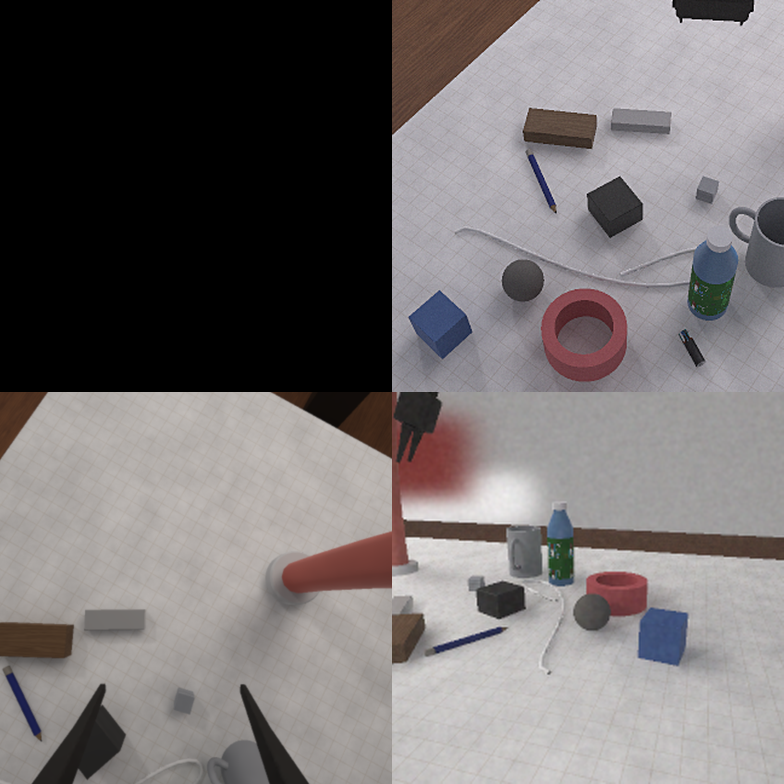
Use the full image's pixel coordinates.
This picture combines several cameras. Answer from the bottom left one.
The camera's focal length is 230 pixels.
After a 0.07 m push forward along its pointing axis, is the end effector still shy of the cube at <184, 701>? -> yes
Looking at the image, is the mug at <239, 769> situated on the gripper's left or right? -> right
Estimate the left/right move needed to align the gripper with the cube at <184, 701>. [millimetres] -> right by 13
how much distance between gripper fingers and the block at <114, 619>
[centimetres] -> 25
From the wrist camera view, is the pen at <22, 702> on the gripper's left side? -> yes
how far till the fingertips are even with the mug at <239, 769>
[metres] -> 0.11
